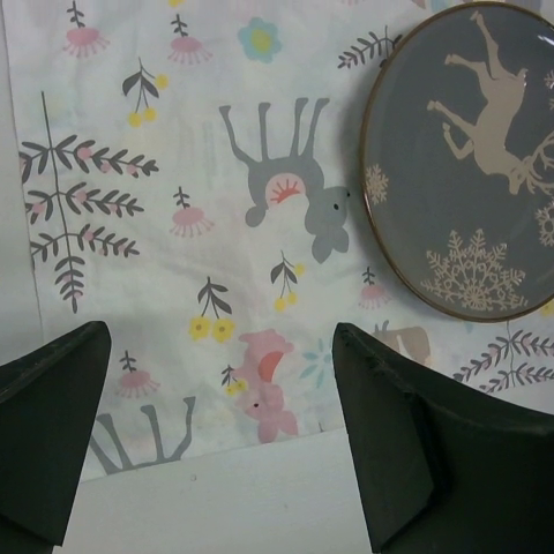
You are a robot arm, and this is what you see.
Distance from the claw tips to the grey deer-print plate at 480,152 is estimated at 263 millimetres.
